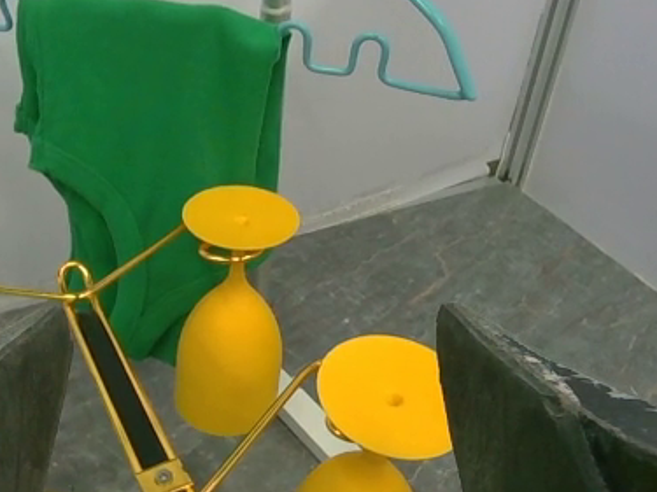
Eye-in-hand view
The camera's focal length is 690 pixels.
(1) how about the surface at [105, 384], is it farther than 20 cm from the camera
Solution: Yep.
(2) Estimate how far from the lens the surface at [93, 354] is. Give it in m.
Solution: 0.338 m.
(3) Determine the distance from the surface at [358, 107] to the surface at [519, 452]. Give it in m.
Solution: 0.765 m.
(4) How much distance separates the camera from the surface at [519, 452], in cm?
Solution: 10.5 cm.
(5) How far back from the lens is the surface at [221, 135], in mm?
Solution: 442 mm.
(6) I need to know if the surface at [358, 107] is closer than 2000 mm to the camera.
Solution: Yep.
